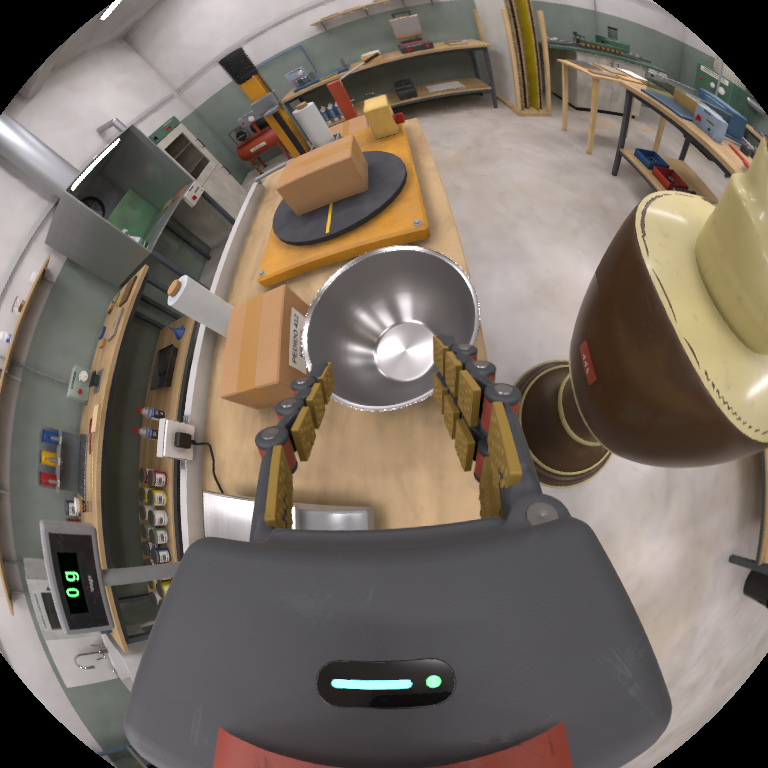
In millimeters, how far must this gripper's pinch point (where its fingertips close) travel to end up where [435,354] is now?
37

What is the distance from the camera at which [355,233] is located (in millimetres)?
564

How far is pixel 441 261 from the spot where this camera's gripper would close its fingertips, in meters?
0.289

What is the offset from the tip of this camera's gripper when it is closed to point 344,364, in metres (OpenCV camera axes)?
(-0.066, -0.032, 0.299)

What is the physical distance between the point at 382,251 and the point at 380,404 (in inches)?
9.45

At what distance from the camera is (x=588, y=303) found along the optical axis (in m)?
0.319

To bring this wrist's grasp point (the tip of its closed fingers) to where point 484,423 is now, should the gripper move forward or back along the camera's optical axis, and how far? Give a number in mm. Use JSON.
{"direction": "back", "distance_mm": 63}

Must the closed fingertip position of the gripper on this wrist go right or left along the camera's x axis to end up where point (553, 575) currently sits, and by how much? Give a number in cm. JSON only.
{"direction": "right", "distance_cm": 2.9}

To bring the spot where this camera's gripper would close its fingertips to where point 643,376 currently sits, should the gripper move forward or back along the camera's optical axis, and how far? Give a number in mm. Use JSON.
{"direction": "forward", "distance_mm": 38}

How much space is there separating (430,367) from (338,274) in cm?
21.5

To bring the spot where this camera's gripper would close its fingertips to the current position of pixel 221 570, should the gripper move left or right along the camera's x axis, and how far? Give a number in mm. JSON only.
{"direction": "left", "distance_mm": 30}

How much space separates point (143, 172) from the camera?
1.294 m

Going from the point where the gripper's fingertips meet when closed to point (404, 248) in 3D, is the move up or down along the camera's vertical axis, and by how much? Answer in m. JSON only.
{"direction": "up", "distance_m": 0.209}

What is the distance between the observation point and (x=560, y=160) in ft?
4.812

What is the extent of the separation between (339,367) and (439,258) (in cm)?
23.3

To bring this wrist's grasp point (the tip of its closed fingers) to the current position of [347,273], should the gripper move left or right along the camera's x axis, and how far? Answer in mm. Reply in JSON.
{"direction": "left", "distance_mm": 60}

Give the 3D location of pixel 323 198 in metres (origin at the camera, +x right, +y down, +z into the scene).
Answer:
(-0.149, -0.457, 0.582)

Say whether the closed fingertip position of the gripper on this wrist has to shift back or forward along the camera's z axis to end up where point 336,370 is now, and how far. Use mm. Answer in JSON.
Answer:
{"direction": "forward", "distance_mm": 279}

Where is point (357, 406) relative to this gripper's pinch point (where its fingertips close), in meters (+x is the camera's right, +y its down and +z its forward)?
(-0.033, 0.029, 0.185)

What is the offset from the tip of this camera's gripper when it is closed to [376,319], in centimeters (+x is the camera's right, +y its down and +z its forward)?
(-1.3, -11.6, 33.3)
